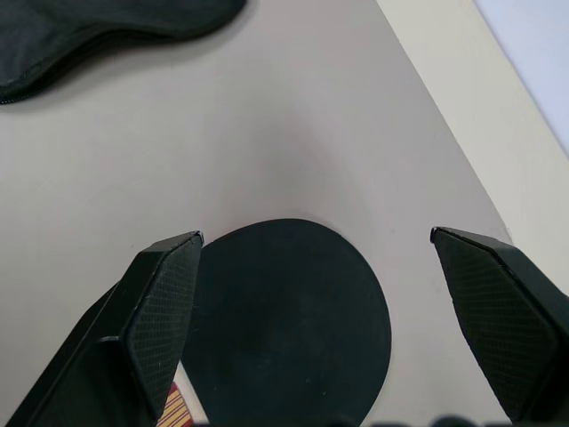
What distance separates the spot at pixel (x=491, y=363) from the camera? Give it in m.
0.076 metres
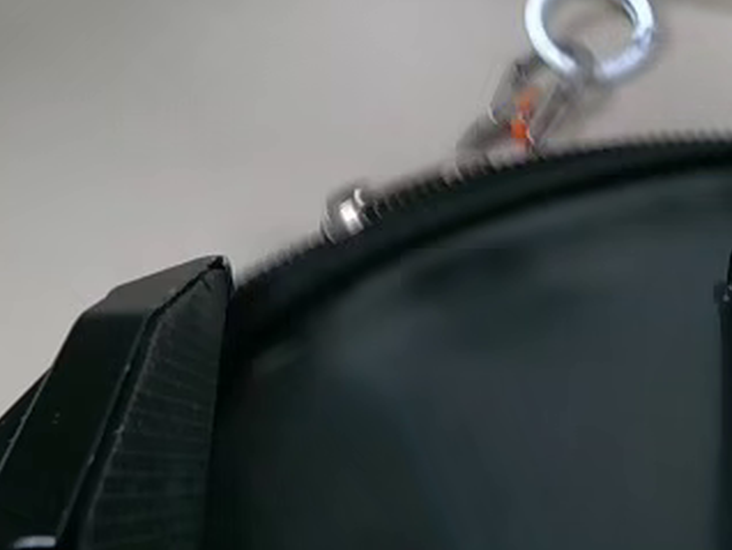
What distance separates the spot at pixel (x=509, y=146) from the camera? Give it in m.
0.132 metres
